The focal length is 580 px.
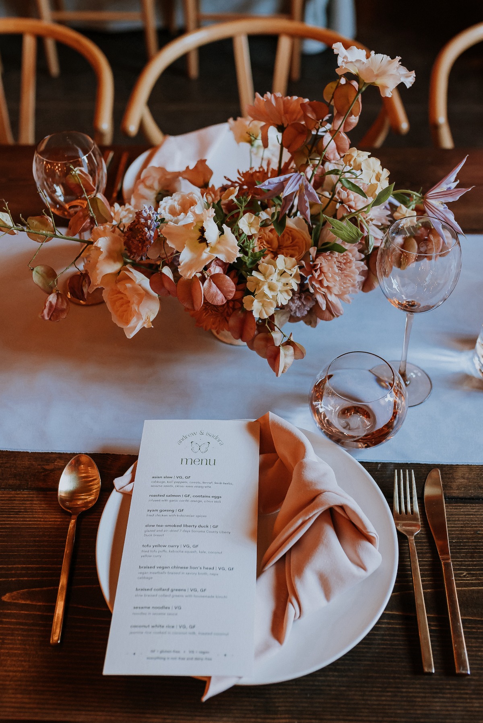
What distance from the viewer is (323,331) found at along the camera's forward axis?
911 millimetres

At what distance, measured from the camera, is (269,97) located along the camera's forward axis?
2.34 ft

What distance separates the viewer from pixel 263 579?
23.8 inches

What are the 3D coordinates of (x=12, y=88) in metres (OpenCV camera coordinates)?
(-1.19, -1.42, 3.01)

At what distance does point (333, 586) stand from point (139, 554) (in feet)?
0.67

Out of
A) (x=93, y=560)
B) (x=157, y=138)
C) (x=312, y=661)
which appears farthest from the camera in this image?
(x=157, y=138)

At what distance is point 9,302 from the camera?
0.96 m

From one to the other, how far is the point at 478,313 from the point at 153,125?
93cm

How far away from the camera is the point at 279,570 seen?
2.01ft

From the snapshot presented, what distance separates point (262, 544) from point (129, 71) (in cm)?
303

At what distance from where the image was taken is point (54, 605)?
63 cm

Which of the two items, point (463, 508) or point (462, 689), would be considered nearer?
point (462, 689)

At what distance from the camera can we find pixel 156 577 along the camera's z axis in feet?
1.94

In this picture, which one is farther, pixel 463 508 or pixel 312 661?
pixel 463 508

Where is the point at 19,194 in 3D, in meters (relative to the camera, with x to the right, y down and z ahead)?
(-0.43, -0.33, 1.13)

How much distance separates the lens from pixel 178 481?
66 centimetres

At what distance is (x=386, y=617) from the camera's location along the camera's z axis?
0.61 metres

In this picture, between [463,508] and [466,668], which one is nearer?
[466,668]

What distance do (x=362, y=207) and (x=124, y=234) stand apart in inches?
11.7

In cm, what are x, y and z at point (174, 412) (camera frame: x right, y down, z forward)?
(-9, 7, 81)

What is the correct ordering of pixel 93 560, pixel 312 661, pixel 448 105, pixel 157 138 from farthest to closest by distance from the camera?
pixel 448 105 → pixel 157 138 → pixel 93 560 → pixel 312 661

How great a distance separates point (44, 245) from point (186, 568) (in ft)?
2.24

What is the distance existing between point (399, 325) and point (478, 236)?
0.87 ft
